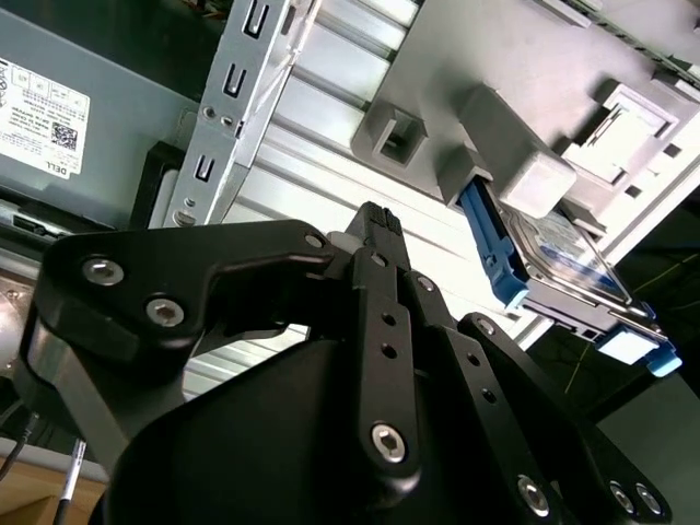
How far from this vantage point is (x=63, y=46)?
16.2cm

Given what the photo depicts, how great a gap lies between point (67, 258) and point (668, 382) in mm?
1961

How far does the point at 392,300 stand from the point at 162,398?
0.054 m

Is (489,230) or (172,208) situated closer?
(172,208)

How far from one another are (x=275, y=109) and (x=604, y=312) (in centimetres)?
25.7

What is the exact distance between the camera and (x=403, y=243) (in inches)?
5.76

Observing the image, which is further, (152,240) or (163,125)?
(163,125)

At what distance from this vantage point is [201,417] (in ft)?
0.207

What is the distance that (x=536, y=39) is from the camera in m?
0.292

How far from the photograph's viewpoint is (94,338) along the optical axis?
2.67 inches

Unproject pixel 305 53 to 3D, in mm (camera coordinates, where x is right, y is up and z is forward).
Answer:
(-30, 147, 306)

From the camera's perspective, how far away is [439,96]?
31.7 cm

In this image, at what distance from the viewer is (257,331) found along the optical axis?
0.345ft

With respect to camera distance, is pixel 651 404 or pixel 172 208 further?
pixel 651 404

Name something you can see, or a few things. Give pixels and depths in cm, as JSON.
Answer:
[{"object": "disk", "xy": [569, 272], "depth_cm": 24.7}, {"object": "grey holder block", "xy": [492, 89], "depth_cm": 31.0}]

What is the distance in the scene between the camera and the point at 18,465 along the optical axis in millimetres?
902

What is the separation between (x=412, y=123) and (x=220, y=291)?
25.9 centimetres

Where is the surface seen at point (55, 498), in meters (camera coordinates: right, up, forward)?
(-0.628, -0.509, 0.916)
